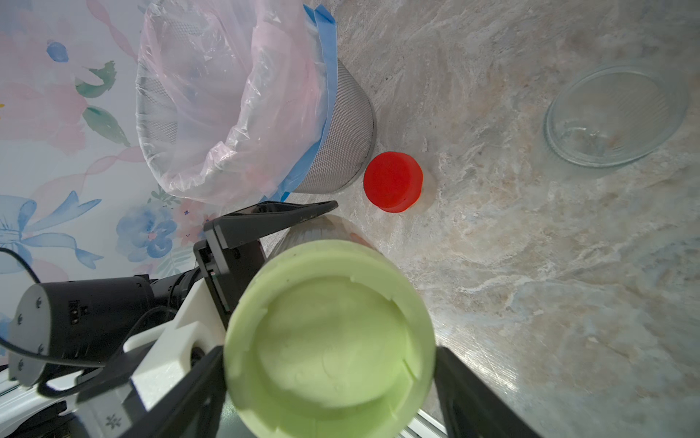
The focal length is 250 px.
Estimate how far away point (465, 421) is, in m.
0.077
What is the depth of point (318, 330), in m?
0.090
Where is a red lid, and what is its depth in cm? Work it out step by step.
Position in the image: (393, 181)
Edge pixels: (364, 177), (422, 187)
Size in pixels = √((422 − 364)² + (187 − 177)²) = 59 px
Physical size ≈ 7.2 cm
Depth = focal length × physical size / size in pixels = 250 × 7.2 / 59 = 30.5 cm
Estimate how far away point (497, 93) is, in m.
0.350
